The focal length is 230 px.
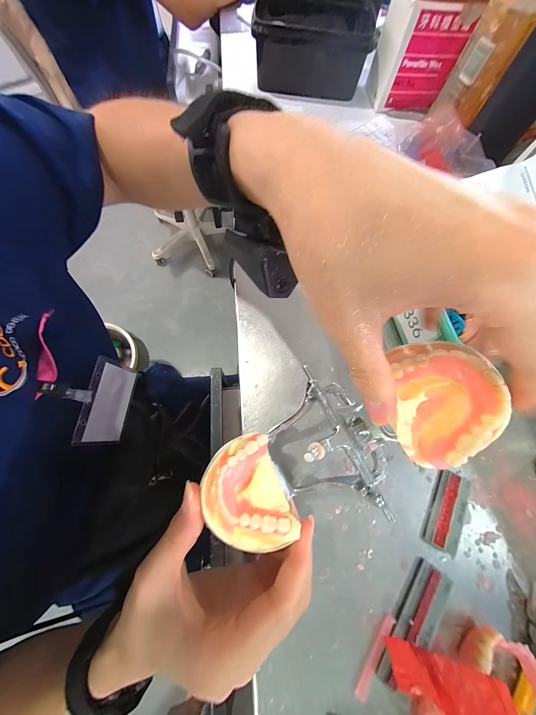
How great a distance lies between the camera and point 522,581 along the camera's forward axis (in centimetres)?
18.6

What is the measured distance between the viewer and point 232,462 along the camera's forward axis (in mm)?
144

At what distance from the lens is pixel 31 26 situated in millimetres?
564

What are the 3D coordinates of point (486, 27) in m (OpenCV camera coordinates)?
(0.255, -0.386, 0.273)

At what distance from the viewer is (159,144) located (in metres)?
0.151

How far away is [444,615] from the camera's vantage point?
0.178 meters

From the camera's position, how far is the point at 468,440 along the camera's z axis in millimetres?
106

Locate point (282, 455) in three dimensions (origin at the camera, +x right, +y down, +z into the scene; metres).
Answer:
(0.013, 0.088, 0.210)

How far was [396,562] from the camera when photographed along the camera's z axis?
186 millimetres

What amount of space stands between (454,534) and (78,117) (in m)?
0.439

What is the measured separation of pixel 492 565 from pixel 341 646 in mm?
137

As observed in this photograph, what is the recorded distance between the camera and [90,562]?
0.325 metres

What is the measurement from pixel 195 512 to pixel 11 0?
1124mm

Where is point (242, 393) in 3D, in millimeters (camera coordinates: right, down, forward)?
(-25, 35, 229)

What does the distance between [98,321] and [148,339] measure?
3.072 feet

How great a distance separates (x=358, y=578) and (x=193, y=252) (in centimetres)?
137.8

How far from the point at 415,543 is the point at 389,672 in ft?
0.267

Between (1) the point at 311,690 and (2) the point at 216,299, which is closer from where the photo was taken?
(1) the point at 311,690

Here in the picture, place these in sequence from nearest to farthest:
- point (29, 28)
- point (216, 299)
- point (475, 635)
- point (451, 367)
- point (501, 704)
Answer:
point (451, 367) < point (501, 704) < point (475, 635) < point (29, 28) < point (216, 299)

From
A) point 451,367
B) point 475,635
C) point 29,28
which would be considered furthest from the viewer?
point 29,28

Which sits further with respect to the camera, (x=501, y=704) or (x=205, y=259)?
(x=205, y=259)

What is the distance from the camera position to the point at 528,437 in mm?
226

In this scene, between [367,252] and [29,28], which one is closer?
[367,252]
